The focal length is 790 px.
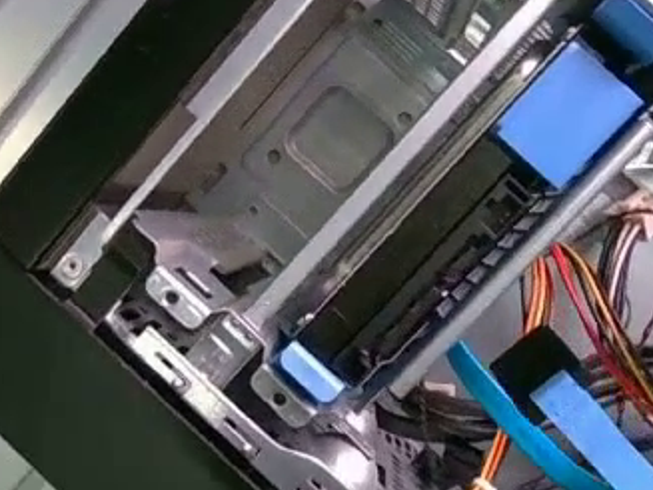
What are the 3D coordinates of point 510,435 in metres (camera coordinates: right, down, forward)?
(0.052, 0.054, 0.229)

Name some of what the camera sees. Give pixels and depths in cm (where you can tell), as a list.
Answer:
- disk (482, 223): 18.9 cm
- flat blue data cable (582, 443)

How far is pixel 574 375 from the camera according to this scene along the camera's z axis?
143 millimetres

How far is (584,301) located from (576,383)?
139mm

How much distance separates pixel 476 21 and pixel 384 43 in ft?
0.230

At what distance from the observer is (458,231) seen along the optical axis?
189 mm

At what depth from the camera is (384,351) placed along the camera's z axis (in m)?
0.193

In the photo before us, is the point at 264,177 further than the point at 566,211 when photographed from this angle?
Yes

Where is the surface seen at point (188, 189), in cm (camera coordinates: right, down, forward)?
(-5.8, -2.3, 32.7)

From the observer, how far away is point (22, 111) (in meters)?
0.352

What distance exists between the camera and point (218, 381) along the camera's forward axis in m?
0.188

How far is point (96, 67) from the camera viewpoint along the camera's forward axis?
17.3 cm

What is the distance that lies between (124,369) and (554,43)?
0.125m

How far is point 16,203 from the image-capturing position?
175 millimetres

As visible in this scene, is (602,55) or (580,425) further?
(602,55)

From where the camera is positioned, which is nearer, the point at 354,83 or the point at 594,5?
the point at 594,5

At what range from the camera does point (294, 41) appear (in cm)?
30.0

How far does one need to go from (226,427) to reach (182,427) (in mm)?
10
